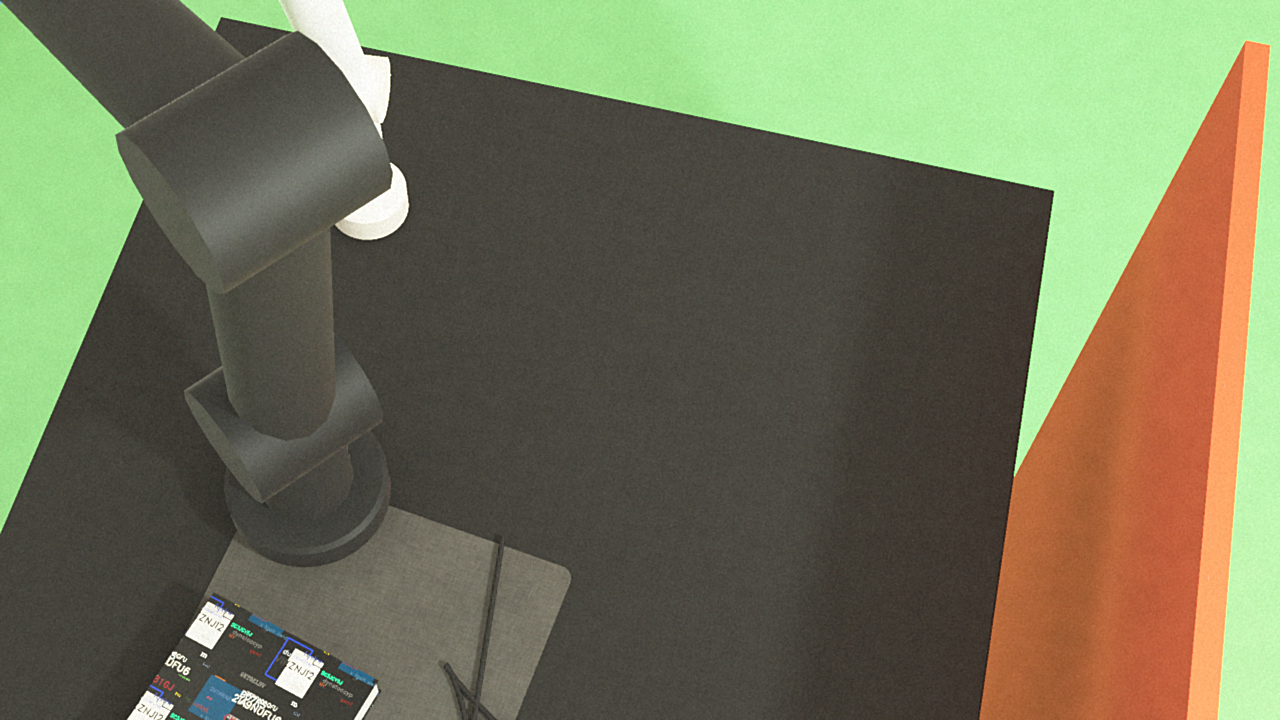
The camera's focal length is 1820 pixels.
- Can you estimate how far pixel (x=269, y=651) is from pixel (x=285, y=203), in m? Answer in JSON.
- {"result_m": 0.57}
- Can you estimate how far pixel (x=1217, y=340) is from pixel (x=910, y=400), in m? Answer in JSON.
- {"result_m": 0.30}
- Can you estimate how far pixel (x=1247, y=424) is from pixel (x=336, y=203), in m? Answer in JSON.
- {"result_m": 1.92}
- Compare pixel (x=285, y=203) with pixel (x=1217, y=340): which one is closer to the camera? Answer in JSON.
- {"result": "pixel (x=285, y=203)"}
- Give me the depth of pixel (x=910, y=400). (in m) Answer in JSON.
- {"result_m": 1.58}
